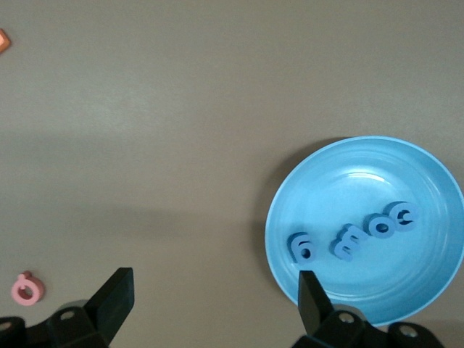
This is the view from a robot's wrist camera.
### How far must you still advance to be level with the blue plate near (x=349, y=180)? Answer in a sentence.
Ignoring sideways offset, the blue plate is ahead of the fingertips along the gripper's axis by 13.2 centimeters.

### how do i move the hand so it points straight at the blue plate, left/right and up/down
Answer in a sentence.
To point right at the blue plate, I need to shift 12.9 centimeters right and 4.7 centimeters up.

